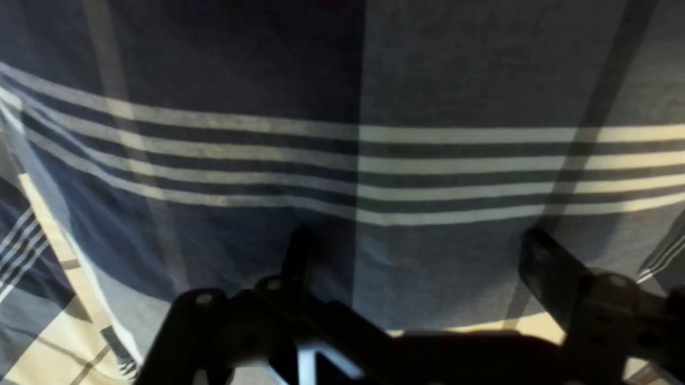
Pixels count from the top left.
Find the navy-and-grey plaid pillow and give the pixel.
(x=455, y=171)
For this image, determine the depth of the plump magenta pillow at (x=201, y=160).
I can't see the plump magenta pillow here.
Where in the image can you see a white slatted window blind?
I'd need a view that shows the white slatted window blind, and this one doesn't.
